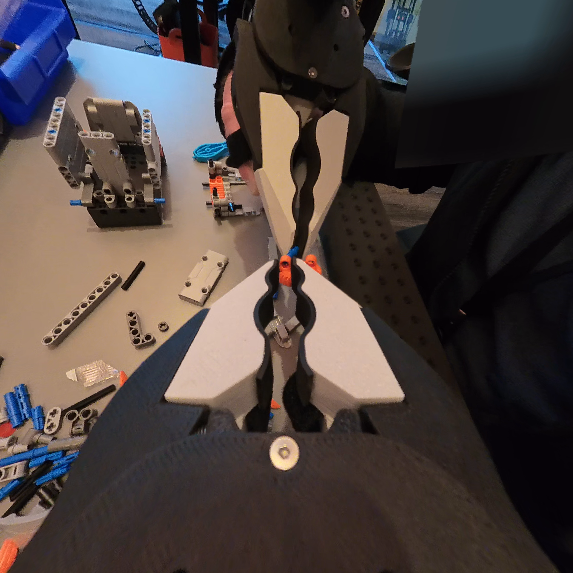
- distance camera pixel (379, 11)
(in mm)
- 1281 millimetres
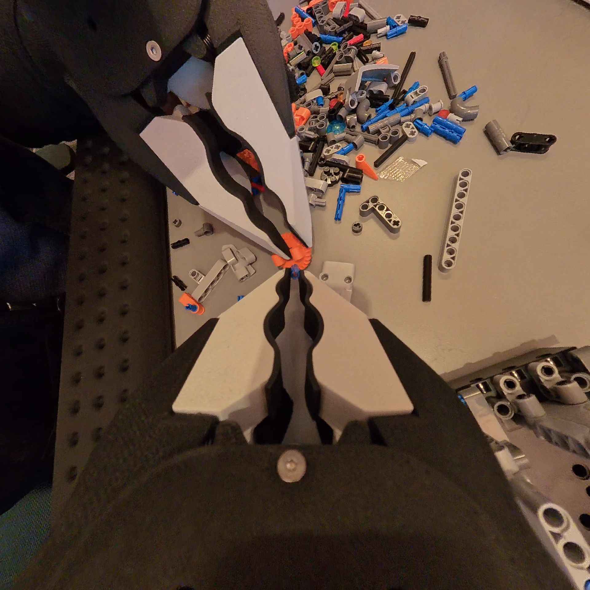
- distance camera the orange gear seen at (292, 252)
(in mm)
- 167 millimetres
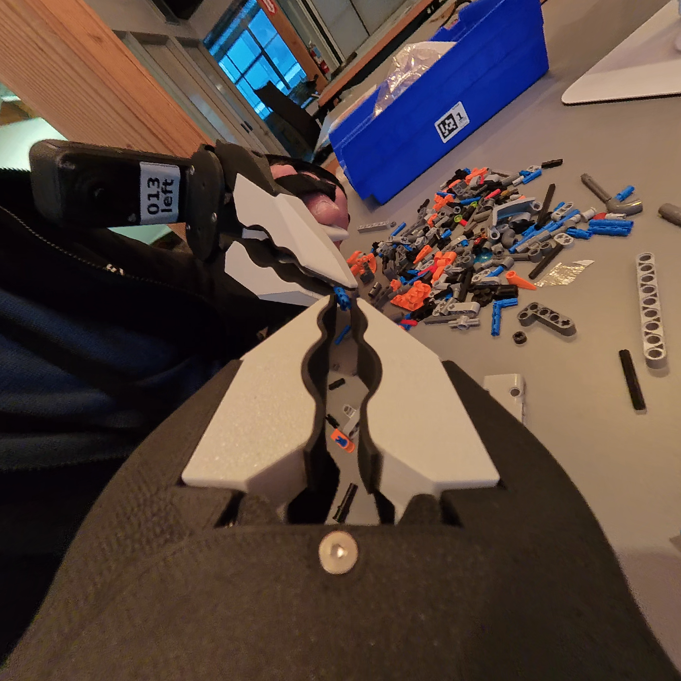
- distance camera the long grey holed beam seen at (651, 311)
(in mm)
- 162 millimetres
